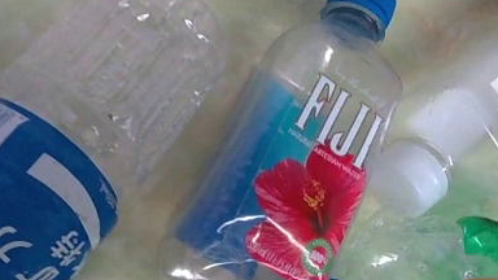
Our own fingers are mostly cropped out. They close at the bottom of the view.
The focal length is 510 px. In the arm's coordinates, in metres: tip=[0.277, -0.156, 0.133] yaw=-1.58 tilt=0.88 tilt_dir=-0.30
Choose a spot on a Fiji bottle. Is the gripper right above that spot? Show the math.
Fiji bottle: pixel (298, 178)
Going straight down, the gripper lands at: (103, 276)
Gap right in the image ≈ 0.059 m
Gap up in the image ≈ 0.034 m
Image right, in the arm's axes = (cos(yaw), sin(yaw)) = (cos(-1.58), sin(-1.58)) = (-0.009, -1.000)
Image up, in the arm's axes = (-sin(yaw), cos(yaw)) = (1.000, -0.009)
Move = gap right × image right + gap up × image up = 0.059 × (-0.009, -1.000) + 0.034 × (1.000, -0.009) = (0.033, -0.059) m
Goal = tip + move = (0.277, -0.156) + (0.033, -0.059) = (0.310, -0.215) m
Length of the move = √(0.033² + (-0.059)²) = 0.068 m
Lined up (within 0.02 m)? 0.068 ≥ 0.02, so no
